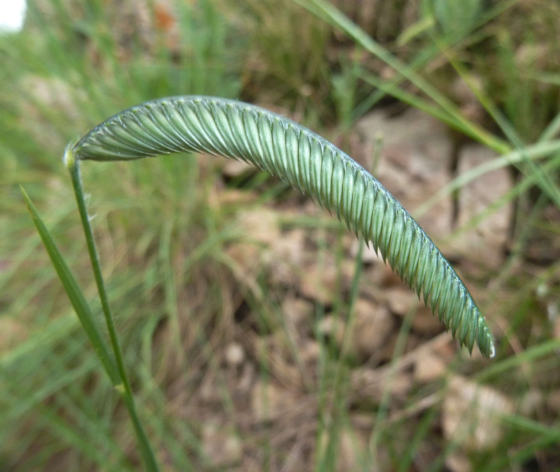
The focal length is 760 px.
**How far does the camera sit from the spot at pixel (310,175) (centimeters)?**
10.3

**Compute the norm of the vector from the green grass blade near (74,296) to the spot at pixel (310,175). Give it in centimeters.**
4.6

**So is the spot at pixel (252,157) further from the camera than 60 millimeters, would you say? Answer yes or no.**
yes

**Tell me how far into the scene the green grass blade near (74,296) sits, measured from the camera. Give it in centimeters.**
12.3

